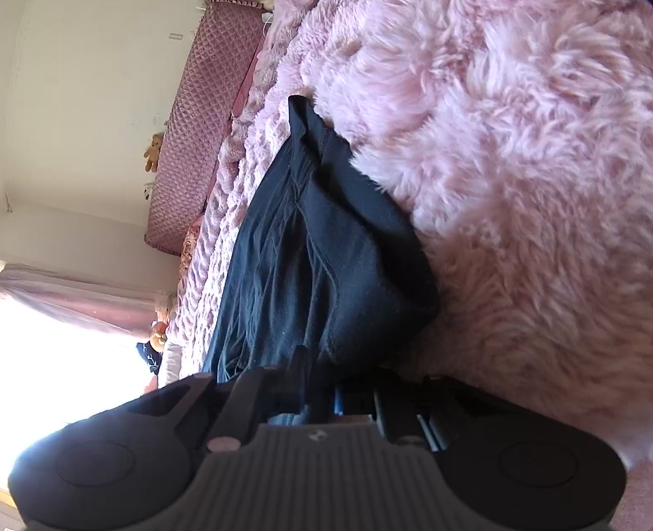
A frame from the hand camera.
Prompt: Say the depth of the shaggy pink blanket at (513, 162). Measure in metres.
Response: around 0.082 m

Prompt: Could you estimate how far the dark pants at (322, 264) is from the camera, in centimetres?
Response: around 19.0 cm

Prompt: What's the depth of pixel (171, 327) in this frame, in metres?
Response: around 1.625 m

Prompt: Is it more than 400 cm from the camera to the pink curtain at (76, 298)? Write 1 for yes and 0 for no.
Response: 0

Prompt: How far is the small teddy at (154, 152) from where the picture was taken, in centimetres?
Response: around 206.5 cm

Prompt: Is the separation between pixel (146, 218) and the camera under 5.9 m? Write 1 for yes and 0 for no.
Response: 1

